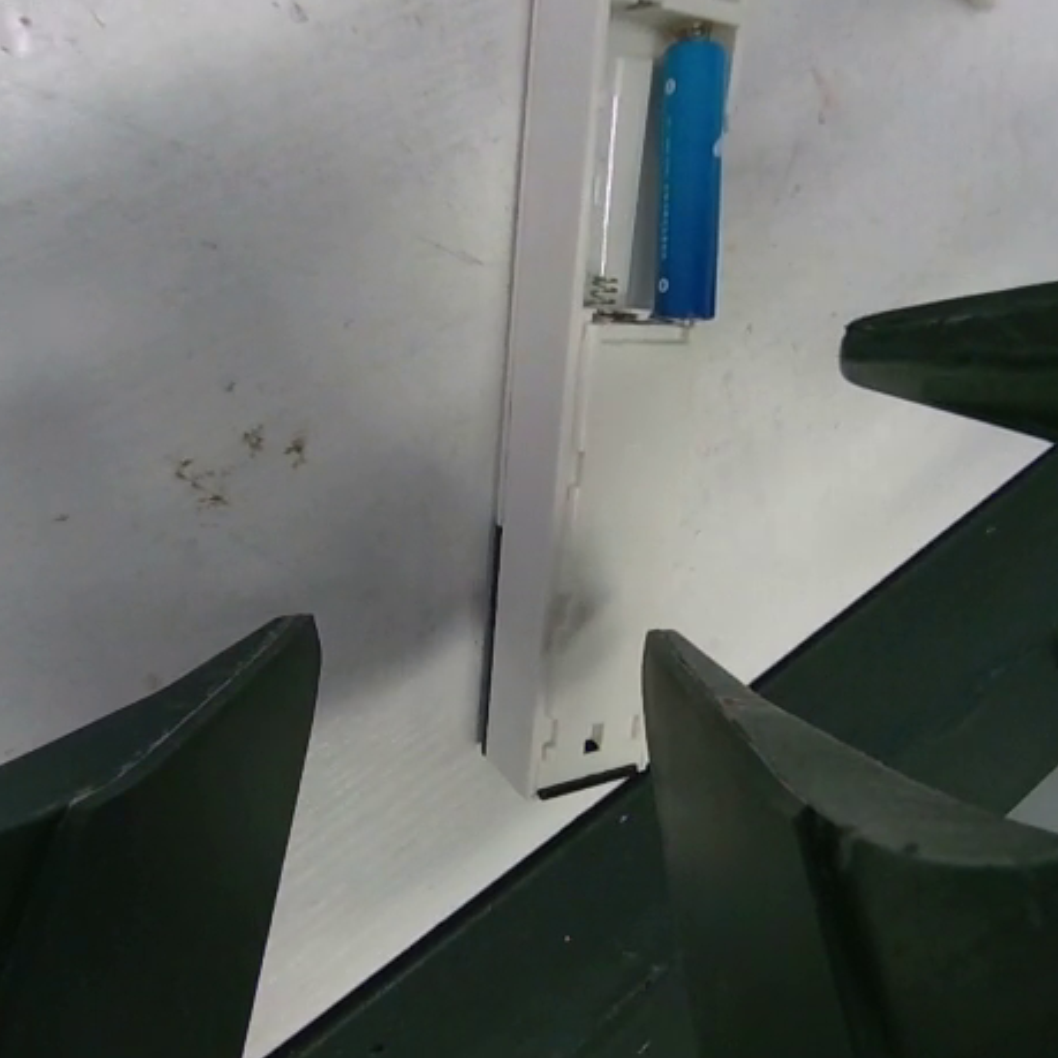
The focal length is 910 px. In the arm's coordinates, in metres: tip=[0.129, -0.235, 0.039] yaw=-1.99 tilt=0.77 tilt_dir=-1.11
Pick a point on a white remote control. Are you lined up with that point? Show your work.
White remote control: at (554, 439)
Spot straight below the gripper: (405, 590)
Error right in the picture ~ 0.022 m
Error up in the picture ~ 0.029 m
Picture right, in the arm's axes = (cos(yaw), sin(yaw)) = (cos(-1.99), sin(-1.99)) = (-0.407, -0.913)
Picture up, in the arm's axes = (-sin(yaw), cos(yaw)) = (0.913, -0.407)
Move = error right * picture right + error up * picture up = 0.022 * (-0.407, -0.913) + 0.029 * (0.913, -0.407) = (0.018, -0.032) m
Goal = tip + move = (0.129, -0.235) + (0.018, -0.032) = (0.147, -0.267) m
Length of the move = sqrt(0.018**2 + (-0.032)**2) = 0.037 m
Lined up (within 0.02 m)? 0.037 >= 0.02, so no
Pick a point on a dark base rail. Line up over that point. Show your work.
Dark base rail: at (973, 669)
Spot straight below the gripper: (405, 590)
Error right in the picture ~ 0.194 m
Error up in the picture ~ -0.066 m
Picture right, in the arm's axes = (cos(yaw), sin(yaw)) = (cos(-1.99), sin(-1.99)) = (-0.407, -0.913)
Picture up, in the arm's axes = (-sin(yaw), cos(yaw)) = (0.913, -0.407)
Move = error right * picture right + error up * picture up = 0.194 * (-0.407, -0.913) + (-0.066) * (0.913, -0.407) = (-0.139, -0.150) m
Goal = tip + move = (0.129, -0.235) + (-0.139, -0.150) = (-0.010, -0.385) m
Length of the move = sqrt((-0.139)**2 + (-0.150)**2) = 0.205 m
Lined up before the move (within 0.02 m)? 0.205 >= 0.02, so no
